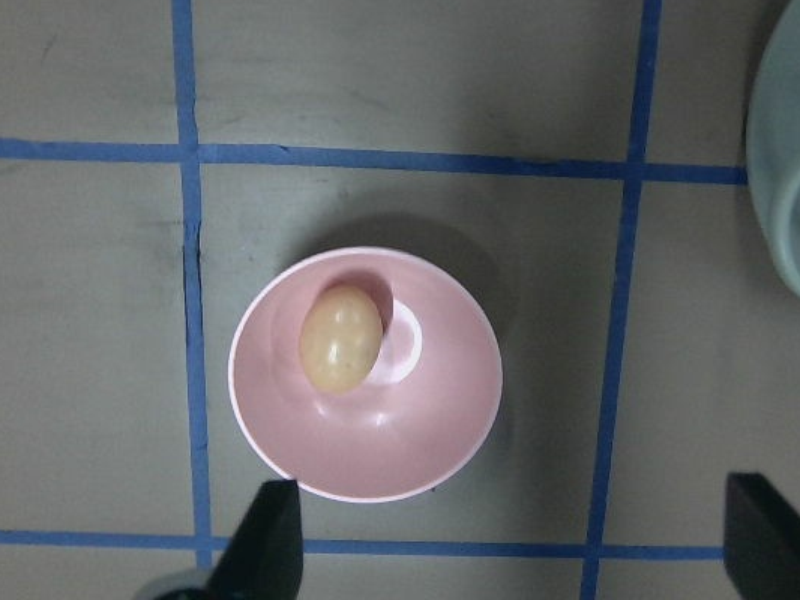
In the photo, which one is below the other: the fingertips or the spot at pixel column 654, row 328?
The fingertips.
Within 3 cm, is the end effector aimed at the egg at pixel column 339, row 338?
No.
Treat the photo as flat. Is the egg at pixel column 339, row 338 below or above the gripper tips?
Above.
